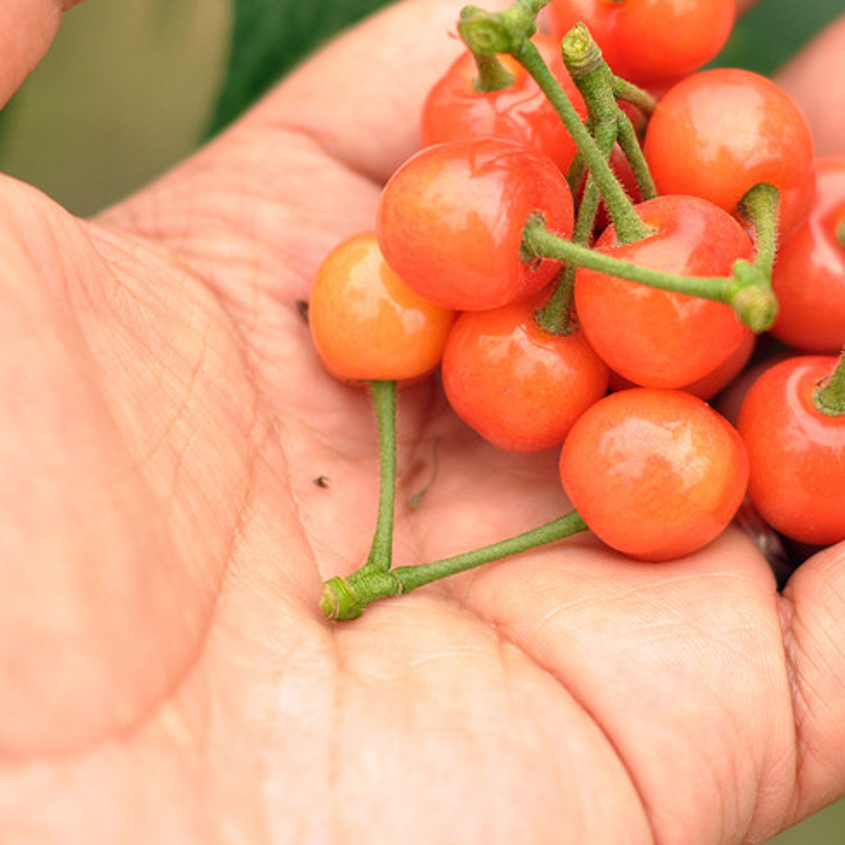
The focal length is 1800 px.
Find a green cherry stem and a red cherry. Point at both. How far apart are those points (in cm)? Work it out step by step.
Green cherry stem: pixel (431, 571), depth ≈ 15.7 cm
Red cherry: pixel (832, 450), depth ≈ 15.9 cm
Difference in the image plane ≈ 3.7 cm
Depth difference = 15.9 - 15.7 = 0.2 cm
Total distance = √(difference in the image plane² + depth difference²) = √(3.7² + 0.2²) = 3.7 cm
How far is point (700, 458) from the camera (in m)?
0.155
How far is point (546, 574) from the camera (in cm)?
16.2
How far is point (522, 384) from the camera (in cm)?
15.9
